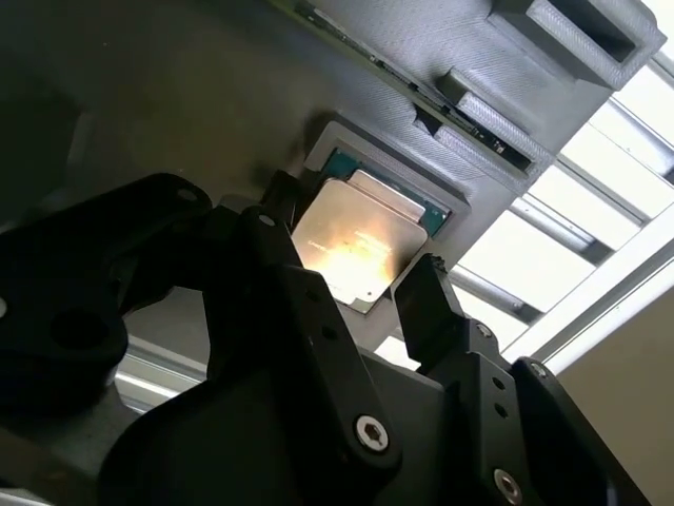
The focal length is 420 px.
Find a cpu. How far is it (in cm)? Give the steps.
Position in the image: (358, 248)
Edges: (305, 213), (397, 276)
Apparent size = √((397 - 305)² + (276 - 213)²) = 112 px
Real size ≈ 4.1 cm
Distance = focal length × real size / apparent size = 420 × 4.1 / 112 = 15.4 cm
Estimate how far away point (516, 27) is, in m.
0.12
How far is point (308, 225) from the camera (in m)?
0.14
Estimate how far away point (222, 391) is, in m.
0.07
